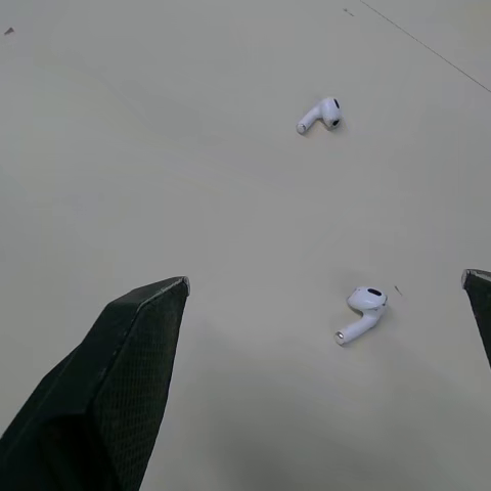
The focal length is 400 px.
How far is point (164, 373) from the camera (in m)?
0.084
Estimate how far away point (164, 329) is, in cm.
8.5
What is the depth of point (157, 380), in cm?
8.0
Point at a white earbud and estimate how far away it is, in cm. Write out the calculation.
Pixel: (327, 109)
Opposite edges: (304, 117), (339, 111)
Size in the image = √((339 − 304)² + (117 − 111)²) = 36 px
Real size ≈ 2.1 cm
Distance = focal length × real size / size in the image = 400 × 2.1 / 36 = 23.3 cm
